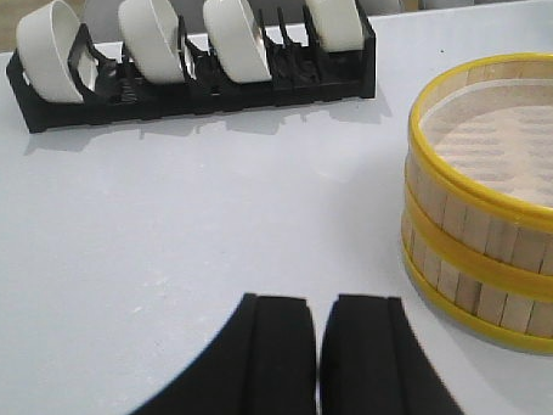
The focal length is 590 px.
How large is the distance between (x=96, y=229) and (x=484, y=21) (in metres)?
0.618

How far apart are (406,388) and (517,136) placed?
426 millimetres

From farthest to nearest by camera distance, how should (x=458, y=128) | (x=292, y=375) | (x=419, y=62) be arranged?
(x=419, y=62)
(x=458, y=128)
(x=292, y=375)

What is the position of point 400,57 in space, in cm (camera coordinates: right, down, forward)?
(16.5, -19.9, 78.5)

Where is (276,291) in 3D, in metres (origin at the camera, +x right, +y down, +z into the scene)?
(0.000, 0.069, 0.493)

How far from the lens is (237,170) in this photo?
62.5cm

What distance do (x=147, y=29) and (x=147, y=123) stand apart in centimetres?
10.6

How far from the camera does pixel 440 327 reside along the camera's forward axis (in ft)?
1.471

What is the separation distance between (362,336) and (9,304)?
1.549ft

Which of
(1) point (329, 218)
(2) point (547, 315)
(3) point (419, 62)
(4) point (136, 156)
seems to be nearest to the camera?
(2) point (547, 315)

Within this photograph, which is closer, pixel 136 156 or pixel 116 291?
pixel 116 291

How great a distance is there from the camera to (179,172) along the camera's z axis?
63.1 centimetres

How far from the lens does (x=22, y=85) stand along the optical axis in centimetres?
67.9

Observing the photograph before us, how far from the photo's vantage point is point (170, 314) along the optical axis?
483 millimetres

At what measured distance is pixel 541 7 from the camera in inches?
34.38

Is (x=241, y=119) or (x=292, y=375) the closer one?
(x=292, y=375)

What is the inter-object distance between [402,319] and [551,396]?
35.1 centimetres

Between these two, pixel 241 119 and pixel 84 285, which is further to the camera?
pixel 241 119

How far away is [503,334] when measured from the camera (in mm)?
422

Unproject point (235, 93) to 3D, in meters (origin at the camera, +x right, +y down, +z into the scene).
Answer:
(-0.048, -0.133, 0.701)

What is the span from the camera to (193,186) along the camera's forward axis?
609 millimetres

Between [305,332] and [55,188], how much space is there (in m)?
0.573

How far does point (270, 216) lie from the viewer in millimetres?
566
